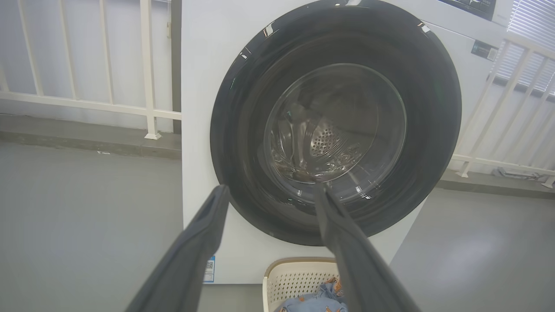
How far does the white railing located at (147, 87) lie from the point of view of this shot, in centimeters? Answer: 103.5 cm.
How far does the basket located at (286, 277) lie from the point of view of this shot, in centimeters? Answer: 54.0 cm.
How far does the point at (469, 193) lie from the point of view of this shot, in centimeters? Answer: 141.3 cm.
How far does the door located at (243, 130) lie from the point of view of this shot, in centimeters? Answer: 37.9 cm.
